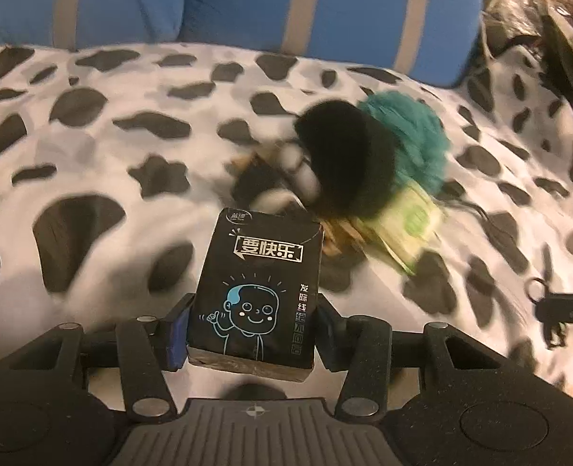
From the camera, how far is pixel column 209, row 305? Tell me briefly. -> The range from the camera to pixel column 209, row 305 is 127 millimeters.
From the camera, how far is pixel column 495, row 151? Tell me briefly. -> The range from the camera to pixel column 495, row 151 is 527 millimeters.
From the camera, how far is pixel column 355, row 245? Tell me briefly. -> The range from the camera to pixel column 355, row 245 is 310 millimeters.
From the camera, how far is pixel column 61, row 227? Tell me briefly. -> The range from the camera to pixel column 61, row 227 is 233 millimeters.
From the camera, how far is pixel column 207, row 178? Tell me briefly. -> The range from the camera to pixel column 207, row 178 is 324 millimeters.
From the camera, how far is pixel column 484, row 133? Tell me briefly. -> The range from the camera to pixel column 484, row 133 is 545 millimeters.
